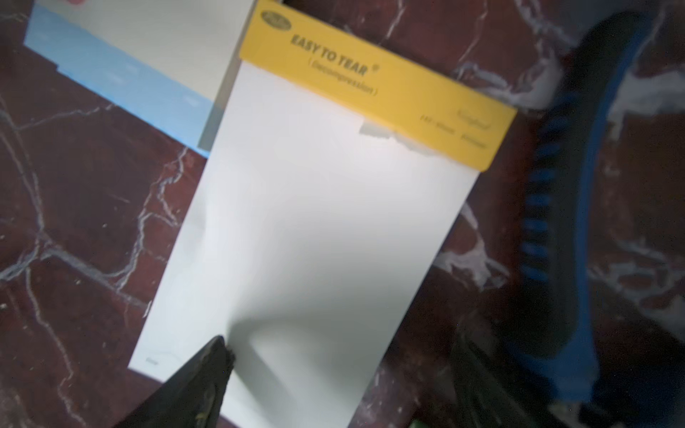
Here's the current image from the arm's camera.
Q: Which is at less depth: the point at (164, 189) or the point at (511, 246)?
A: It's the point at (511, 246).
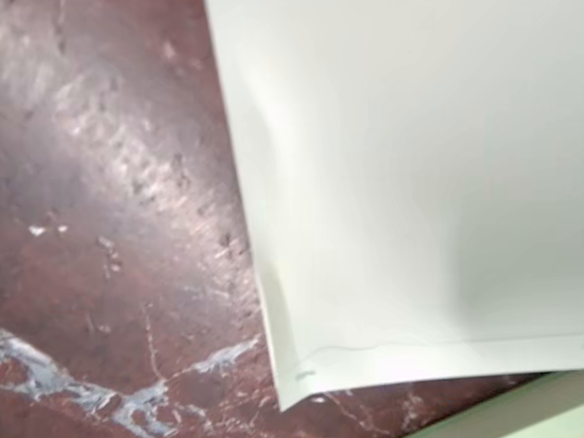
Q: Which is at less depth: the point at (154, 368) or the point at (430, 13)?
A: It's the point at (430, 13).
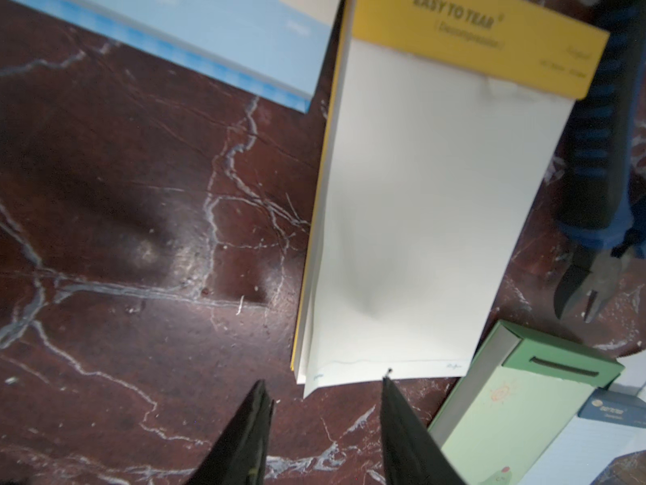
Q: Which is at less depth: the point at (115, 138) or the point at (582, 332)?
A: It's the point at (115, 138).
